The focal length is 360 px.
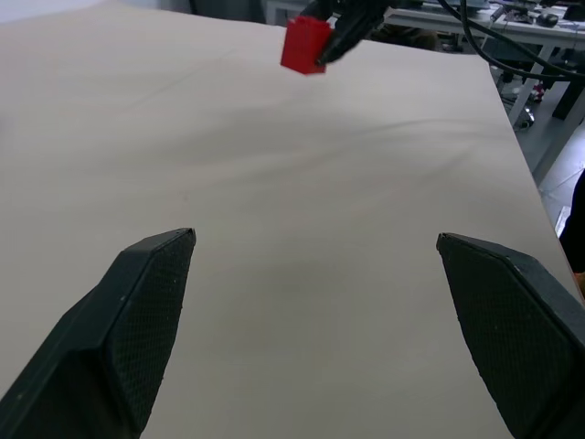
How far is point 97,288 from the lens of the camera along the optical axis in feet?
0.215

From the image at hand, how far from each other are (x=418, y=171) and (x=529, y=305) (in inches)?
10.87

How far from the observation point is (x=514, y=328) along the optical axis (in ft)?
0.224

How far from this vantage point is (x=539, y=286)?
67mm

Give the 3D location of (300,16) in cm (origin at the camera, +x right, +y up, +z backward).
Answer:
(0.7, 18.0, -31.6)

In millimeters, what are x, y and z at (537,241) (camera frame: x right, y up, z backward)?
(178, -15, -259)

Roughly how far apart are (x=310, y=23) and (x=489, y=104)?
1.016 ft

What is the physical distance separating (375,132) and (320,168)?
10.2 centimetres

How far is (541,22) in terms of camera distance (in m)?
1.058

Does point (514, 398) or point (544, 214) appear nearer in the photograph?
point (514, 398)

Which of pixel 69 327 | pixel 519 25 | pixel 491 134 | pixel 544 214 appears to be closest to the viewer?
pixel 69 327

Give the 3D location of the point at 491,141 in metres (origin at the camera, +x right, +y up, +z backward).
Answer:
(0.218, 0.087, -0.391)

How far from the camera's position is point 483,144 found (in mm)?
385

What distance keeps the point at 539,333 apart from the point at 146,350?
72 mm

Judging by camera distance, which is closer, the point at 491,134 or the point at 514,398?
the point at 514,398

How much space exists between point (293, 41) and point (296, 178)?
0.426 ft

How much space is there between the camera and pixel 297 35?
0.321 metres

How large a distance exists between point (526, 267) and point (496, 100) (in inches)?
20.69

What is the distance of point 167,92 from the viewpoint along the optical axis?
1.464 feet

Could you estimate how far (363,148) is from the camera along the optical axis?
0.351 meters

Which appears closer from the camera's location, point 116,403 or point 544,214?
point 116,403

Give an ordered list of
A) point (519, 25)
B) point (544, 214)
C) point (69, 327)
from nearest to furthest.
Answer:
point (69, 327)
point (544, 214)
point (519, 25)

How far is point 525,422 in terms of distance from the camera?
6.5cm
